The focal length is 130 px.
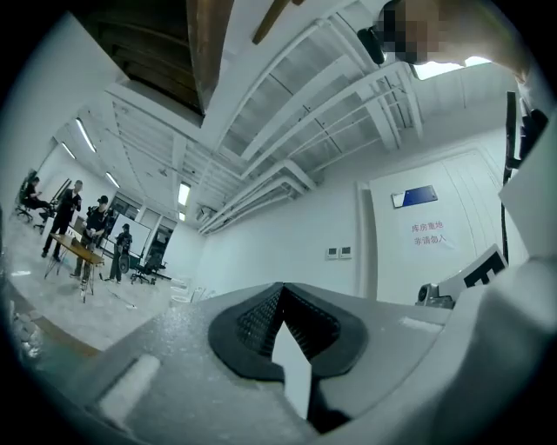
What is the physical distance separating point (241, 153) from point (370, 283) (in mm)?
1652

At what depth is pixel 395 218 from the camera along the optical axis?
2.074ft

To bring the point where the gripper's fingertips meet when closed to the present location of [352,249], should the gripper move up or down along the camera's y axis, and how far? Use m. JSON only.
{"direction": "down", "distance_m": 0.146}

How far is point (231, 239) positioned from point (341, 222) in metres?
2.283

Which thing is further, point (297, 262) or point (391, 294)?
point (297, 262)

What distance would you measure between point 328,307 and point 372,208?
98.9 cm

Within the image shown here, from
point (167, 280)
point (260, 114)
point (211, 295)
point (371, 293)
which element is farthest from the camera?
point (167, 280)

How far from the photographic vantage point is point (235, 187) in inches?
84.31

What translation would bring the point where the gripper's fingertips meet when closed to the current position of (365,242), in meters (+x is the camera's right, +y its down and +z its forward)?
(0.549, 0.098, 0.652)

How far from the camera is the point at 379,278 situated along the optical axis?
0.570 metres

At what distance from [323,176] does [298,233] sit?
2.216 feet

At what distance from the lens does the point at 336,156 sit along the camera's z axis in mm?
1155

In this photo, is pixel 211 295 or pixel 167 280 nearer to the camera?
pixel 211 295

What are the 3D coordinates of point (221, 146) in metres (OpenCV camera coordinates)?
(-0.630, -0.786, 1.228)

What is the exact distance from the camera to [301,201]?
1459 millimetres

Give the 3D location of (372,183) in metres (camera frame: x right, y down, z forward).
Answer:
(0.664, -0.262, 0.824)

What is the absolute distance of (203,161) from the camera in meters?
1.732

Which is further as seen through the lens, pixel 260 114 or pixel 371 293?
pixel 260 114

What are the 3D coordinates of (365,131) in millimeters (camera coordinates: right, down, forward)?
(764, -792, 922)

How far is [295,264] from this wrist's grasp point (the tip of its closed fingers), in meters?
1.096

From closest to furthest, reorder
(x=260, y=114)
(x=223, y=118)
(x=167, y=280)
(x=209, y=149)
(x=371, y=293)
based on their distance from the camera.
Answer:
1. (x=371, y=293)
2. (x=223, y=118)
3. (x=260, y=114)
4. (x=209, y=149)
5. (x=167, y=280)

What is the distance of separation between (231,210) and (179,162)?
1188 millimetres

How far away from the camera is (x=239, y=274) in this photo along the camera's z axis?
1.781 metres

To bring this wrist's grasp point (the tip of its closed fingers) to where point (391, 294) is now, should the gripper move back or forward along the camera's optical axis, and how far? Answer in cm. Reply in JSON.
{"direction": "forward", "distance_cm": 38.5}

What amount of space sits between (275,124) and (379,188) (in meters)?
0.900

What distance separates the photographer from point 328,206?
1.138 metres

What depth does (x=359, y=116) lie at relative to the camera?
2.614 feet
